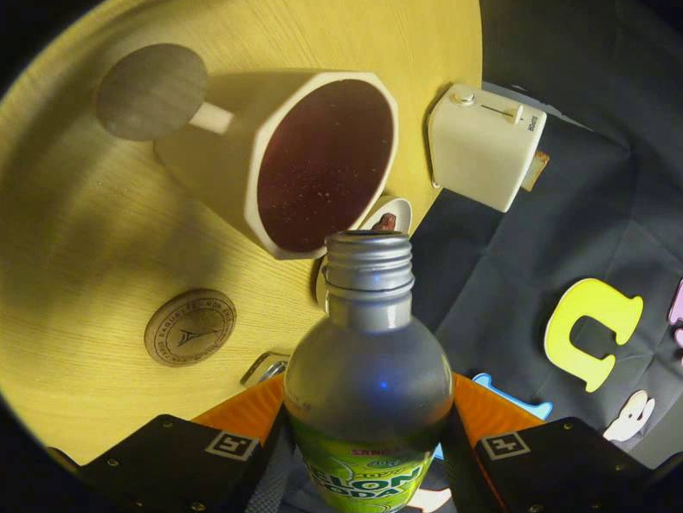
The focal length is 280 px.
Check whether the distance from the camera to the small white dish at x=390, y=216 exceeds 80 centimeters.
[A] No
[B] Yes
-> A
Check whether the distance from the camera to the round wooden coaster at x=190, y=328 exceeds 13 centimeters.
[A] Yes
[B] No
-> A
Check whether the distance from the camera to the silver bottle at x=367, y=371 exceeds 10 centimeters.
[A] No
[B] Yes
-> A
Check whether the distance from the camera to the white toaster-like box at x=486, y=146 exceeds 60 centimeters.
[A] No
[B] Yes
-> A
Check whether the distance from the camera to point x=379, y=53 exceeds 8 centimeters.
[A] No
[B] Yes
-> B
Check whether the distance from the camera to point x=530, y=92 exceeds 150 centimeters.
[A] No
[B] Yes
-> A
